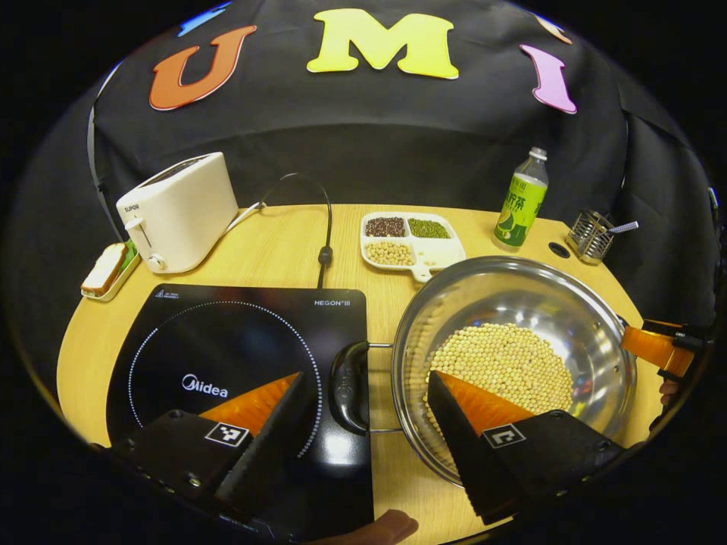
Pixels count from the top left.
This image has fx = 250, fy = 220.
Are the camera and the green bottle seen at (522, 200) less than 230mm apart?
No.
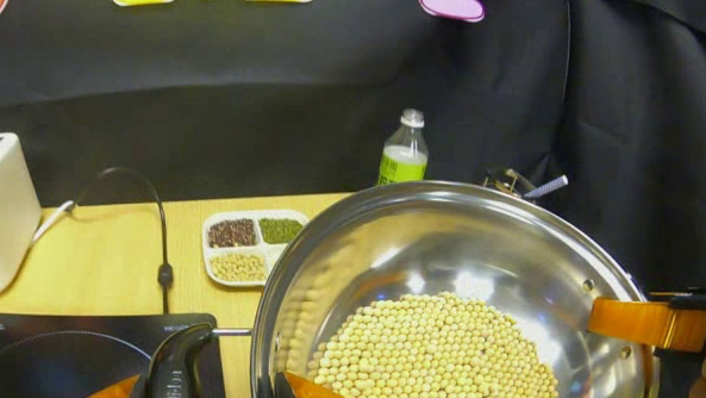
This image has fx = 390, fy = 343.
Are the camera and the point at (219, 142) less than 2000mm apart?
Yes.
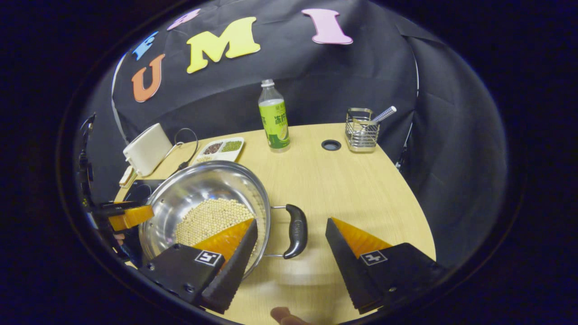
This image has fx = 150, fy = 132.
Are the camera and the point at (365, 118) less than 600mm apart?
Yes.
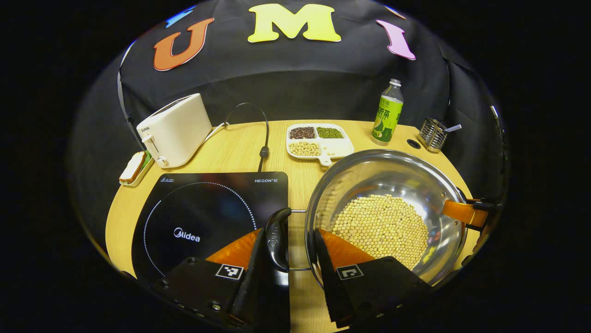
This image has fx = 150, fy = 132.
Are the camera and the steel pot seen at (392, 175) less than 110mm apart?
No.
